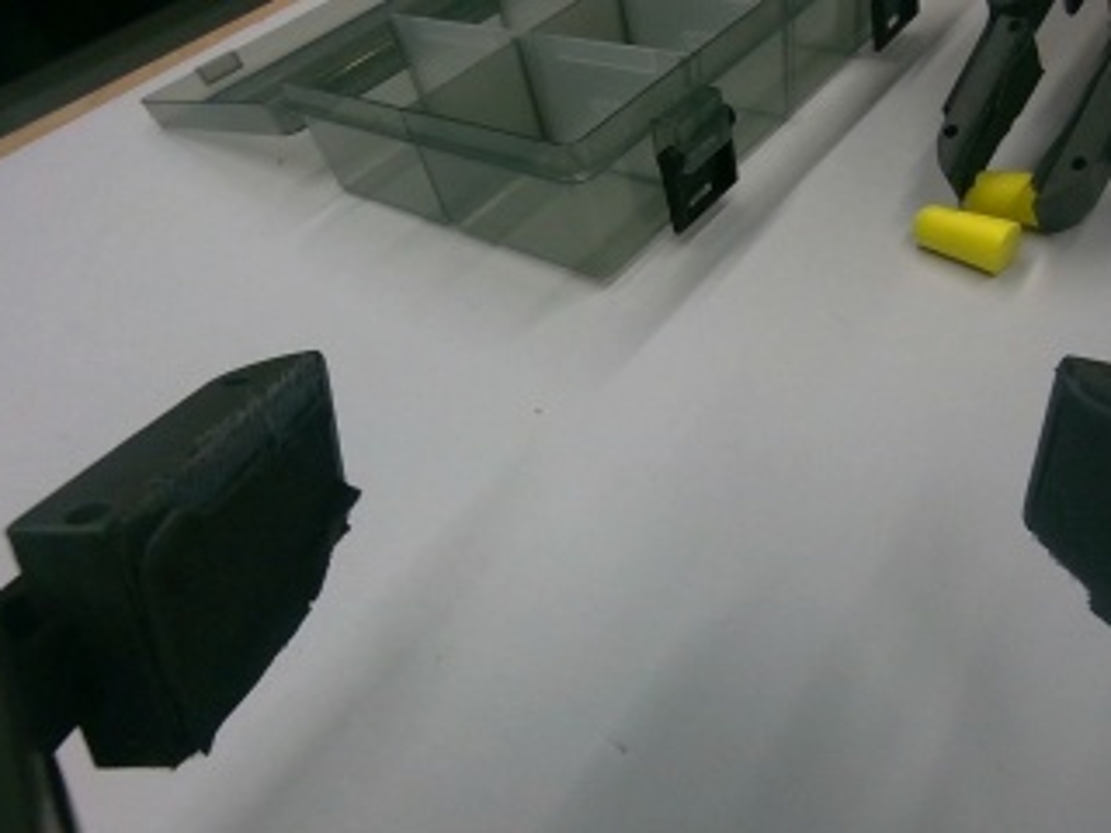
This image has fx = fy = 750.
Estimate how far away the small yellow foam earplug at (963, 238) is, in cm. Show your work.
Real size ≈ 2.4 cm
Endpoints: (913, 228), (1015, 249)
Size in the image = √((1015 - 913)² + (249 - 228)²) = 104 px
Depth = focal length · real size / size in the image = 750 · 2.4 / 104 = 17.3 cm
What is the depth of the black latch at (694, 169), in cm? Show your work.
Real size ≈ 3.2 cm
Endpoints: (694, 95), (694, 220)
Size in the image = 220 - 95 = 125 px
Depth = focal length · real size / size in the image = 750 · 3.2 / 125 = 19.2 cm
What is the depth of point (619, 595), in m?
0.14
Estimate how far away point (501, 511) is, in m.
0.16
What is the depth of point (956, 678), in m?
0.12
